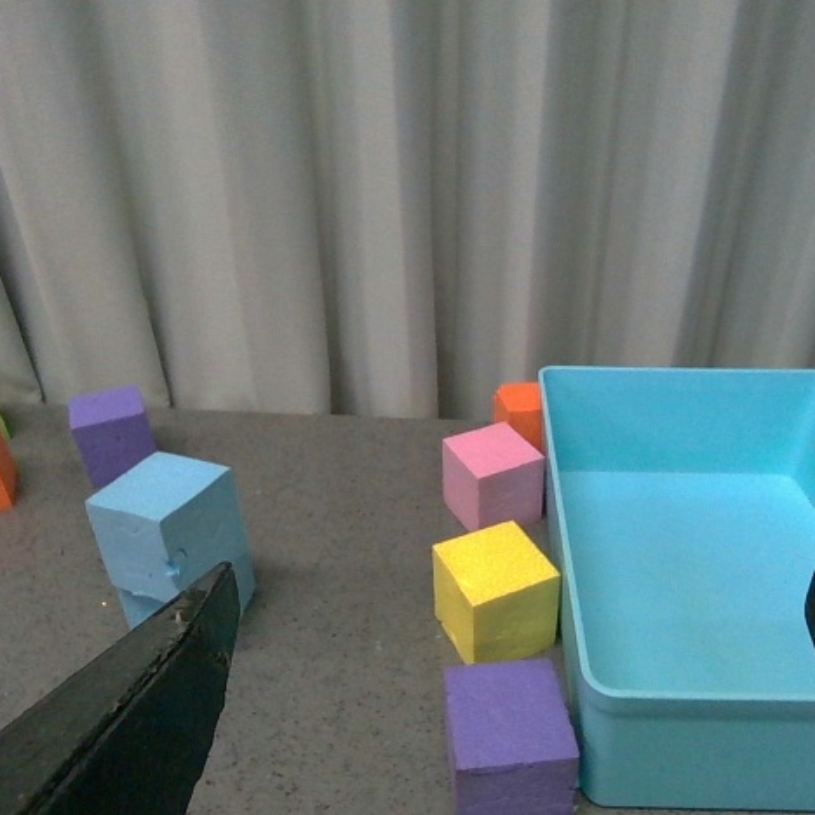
What's the straight-line gap from fingertip to the purple cube located at (511, 735)? Reply in plain English.
0.255 m from the fingertips.
